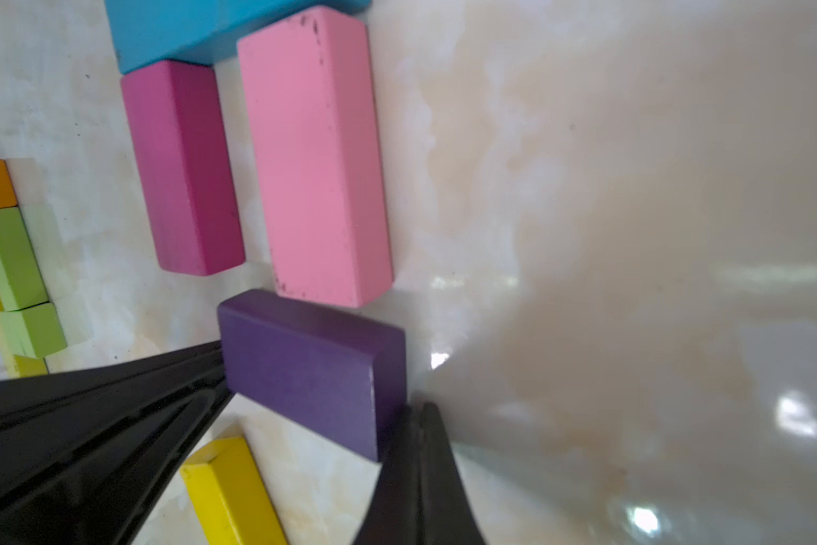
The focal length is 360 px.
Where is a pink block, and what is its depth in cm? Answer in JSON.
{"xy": [306, 74], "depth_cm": 7.5}
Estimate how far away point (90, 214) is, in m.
0.178
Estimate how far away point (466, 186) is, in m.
0.079
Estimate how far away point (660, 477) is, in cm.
7.1
